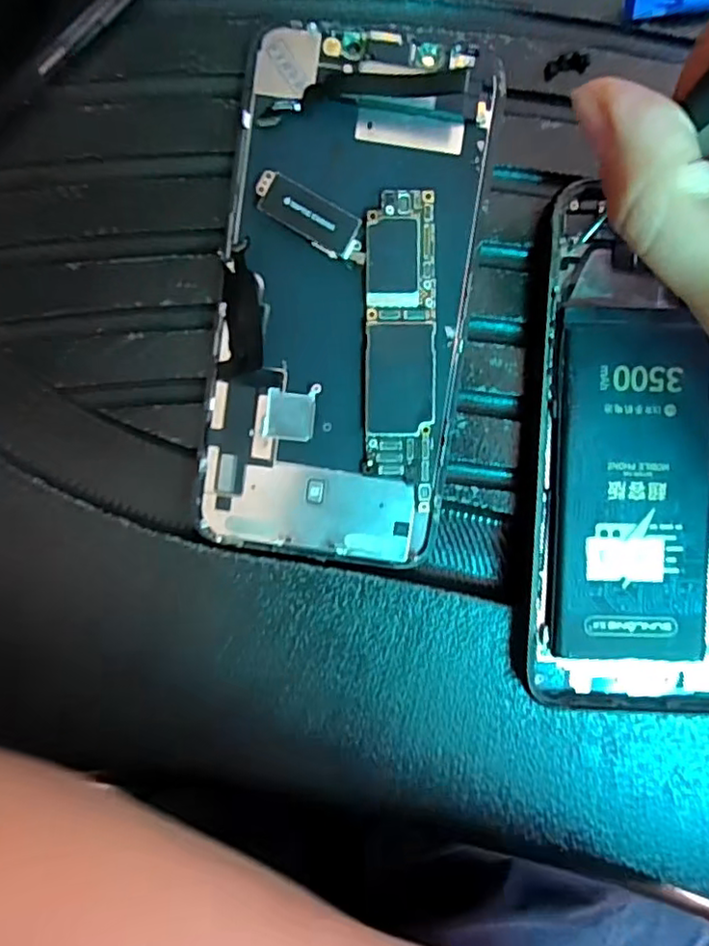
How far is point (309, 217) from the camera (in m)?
0.173
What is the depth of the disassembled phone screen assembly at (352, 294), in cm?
18.1
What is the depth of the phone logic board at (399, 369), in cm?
18.0
